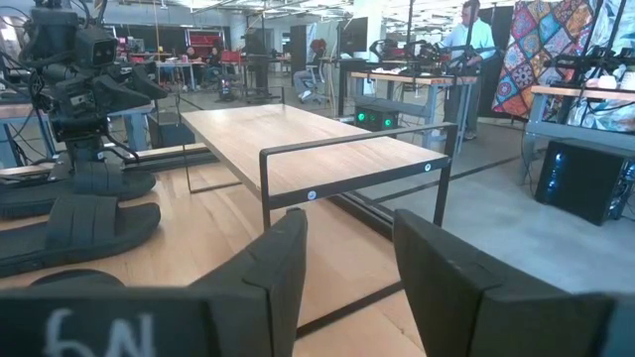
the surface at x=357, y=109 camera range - 3.6 m
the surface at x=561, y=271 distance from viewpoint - 1.8 m
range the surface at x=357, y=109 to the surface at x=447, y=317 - 3.7 m
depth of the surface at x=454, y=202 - 2.6 m
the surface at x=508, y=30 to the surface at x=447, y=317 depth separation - 5.0 m
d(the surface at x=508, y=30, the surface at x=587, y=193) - 3.9 m
